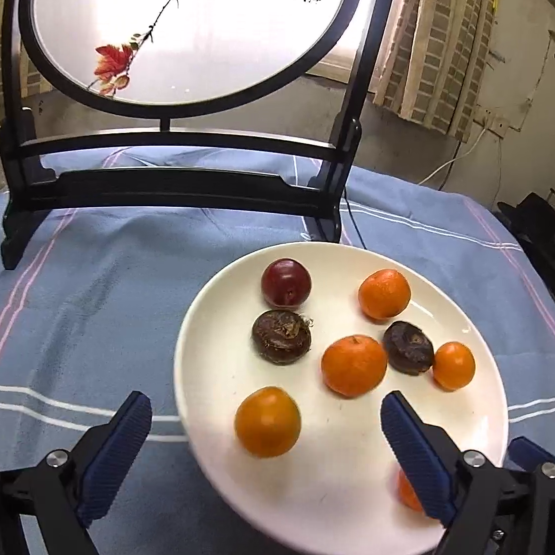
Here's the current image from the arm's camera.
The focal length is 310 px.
In comparison to the red plum, how is the orange at [267, 421] placed relative to the camera: closer or farther?
[1] closer
[2] farther
Answer:
[1]
In this photo, with respect to the orange at [267, 421], does the black-framed round painted screen appear left or right?
[1] left
[2] right
Answer:
[1]
Relative to the black-framed round painted screen, is the red plum on the left or the right in the image?
[1] right
[2] left
Answer:
[1]
the spot where the white plate at [319, 484] is: what camera-relative move (left/right, up/down, forward/back) gets the red plum at [285, 282] there?
[1] 1.8cm right, then 12.5cm down, then 6.3cm back
[2] 1.8cm right, then 12.5cm up, then 6.3cm back
Answer:
[1]
If the robot picked up the black-framed round painted screen and carried it to the orange at [267, 421], would that object end up farther from the camera or closer to it than where it started?
[1] farther
[2] closer
Answer:
[2]
